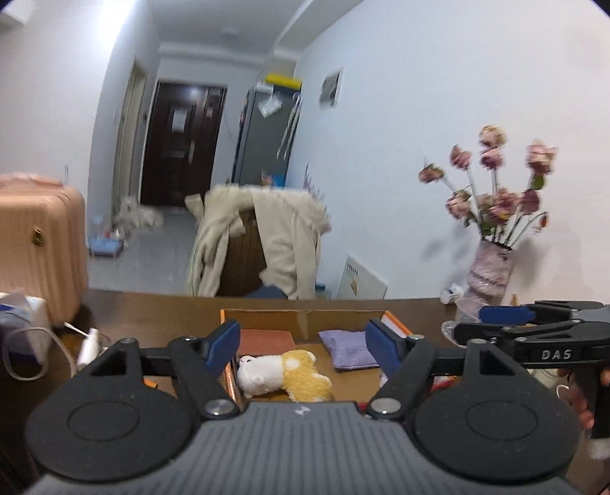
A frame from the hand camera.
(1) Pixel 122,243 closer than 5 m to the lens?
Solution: Yes
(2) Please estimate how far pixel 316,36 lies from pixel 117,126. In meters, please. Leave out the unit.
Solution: 2.40
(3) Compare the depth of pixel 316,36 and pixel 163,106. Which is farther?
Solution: pixel 163,106
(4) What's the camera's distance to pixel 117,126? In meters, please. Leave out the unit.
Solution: 2.42
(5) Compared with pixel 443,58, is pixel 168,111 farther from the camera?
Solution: Yes
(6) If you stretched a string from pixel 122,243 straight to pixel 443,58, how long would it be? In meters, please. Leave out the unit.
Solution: 2.96
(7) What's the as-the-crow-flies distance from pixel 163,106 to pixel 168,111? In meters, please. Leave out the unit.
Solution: 0.13
